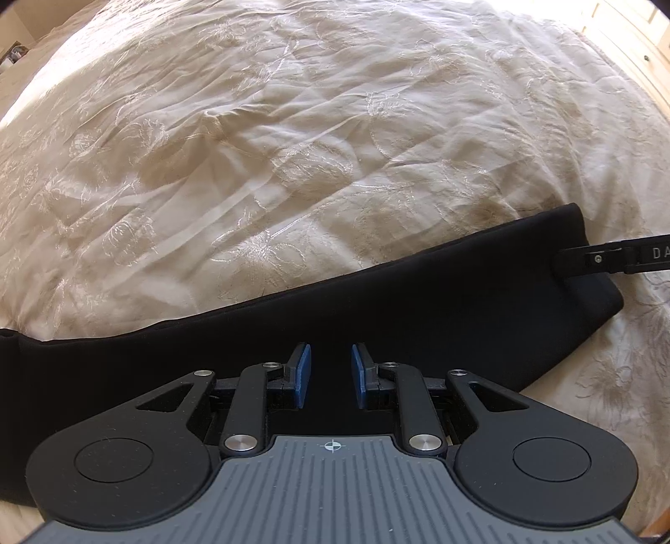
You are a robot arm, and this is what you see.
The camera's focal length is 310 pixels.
Please tell me the depth of the surface at (441, 89) as seen from the camera.
Answer:
24 centimeters
Estimate the distance from the camera to the black pants seen at (418, 309).
Answer:
18 centimeters
Tell me how far into the scene the cream embroidered bedspread seen at (292, 146) sits, measured from the camera.
Answer:
23 centimeters
Quick one: the surface at (312, 376) or the surface at (326, 499), which is farther out from the camera?
Answer:
the surface at (312, 376)
